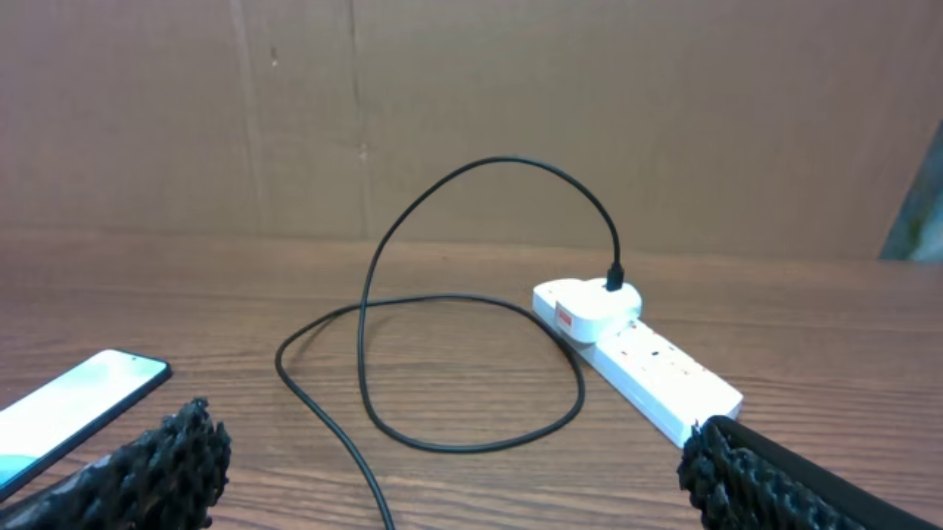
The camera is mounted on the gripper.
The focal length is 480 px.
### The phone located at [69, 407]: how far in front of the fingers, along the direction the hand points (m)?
Around 0.197 m

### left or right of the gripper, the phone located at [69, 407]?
Left

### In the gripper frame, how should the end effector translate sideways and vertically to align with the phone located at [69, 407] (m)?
0.291 m left; 0.168 m down

